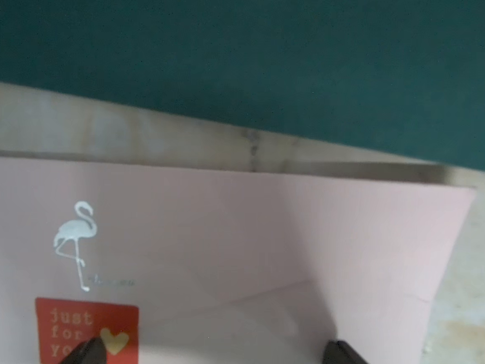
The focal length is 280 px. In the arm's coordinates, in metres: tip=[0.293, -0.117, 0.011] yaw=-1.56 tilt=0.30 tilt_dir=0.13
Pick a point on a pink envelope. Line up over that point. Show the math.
Pink envelope: pixel (220, 249)
Going straight down, the gripper lands at: (219, 354)
Error right in the picture ~ 0.000 m
Error up in the picture ~ 0.036 m
Picture right, in the arm's axes = (cos(yaw), sin(yaw)) = (cos(-1.56), sin(-1.56)) = (0.011, -1.000)
Picture up, in the arm's axes = (-sin(yaw), cos(yaw)) = (1.000, 0.011)
Move = error right * picture right + error up * picture up = 0.000 * (0.011, -1.000) + 0.036 * (1.000, 0.011) = (0.036, 0.000) m
Target = tip + move = (0.293, -0.117) + (0.036, 0.000) = (0.329, -0.117) m
Distance to move = sqrt(0.036**2 + 0.000**2) = 0.036 m
Already lined up (within 0.02 m)? 0.036 >= 0.02, so no
